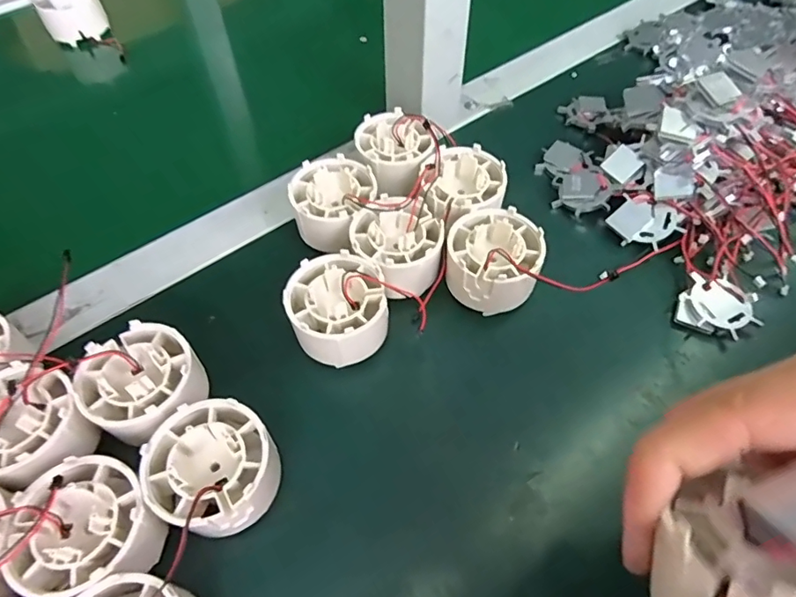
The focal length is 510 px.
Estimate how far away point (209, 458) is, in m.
0.21
